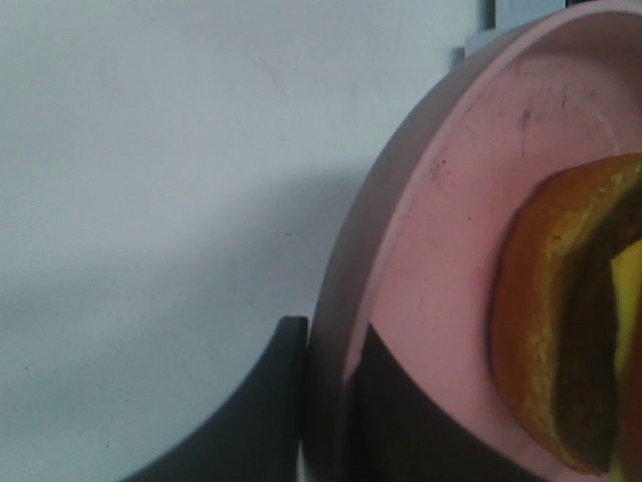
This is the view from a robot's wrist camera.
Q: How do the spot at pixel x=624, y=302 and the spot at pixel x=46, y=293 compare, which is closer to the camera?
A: the spot at pixel x=624, y=302
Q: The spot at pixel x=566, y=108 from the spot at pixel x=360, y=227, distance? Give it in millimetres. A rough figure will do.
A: 90 millimetres
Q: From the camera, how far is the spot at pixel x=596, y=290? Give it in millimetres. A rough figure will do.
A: 127 millimetres
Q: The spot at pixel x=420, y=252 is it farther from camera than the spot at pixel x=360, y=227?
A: yep
